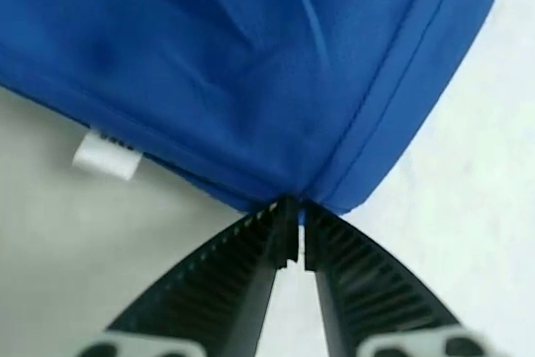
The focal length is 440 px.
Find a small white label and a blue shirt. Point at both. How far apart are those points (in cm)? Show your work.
Small white label: at (107, 155), depth ≈ 12.1 cm
Blue shirt: at (263, 41), depth ≈ 12.8 cm
Difference across the image ≈ 5.3 cm
Depth difference = 12.8 − 12.1 = 0.7 cm
Distance = √(difference across the image² + depth difference²) = √(5.3² + 0.7²) = 5.3 cm
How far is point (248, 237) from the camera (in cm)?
11.0
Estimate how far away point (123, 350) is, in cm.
7.2
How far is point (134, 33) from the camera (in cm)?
12.8
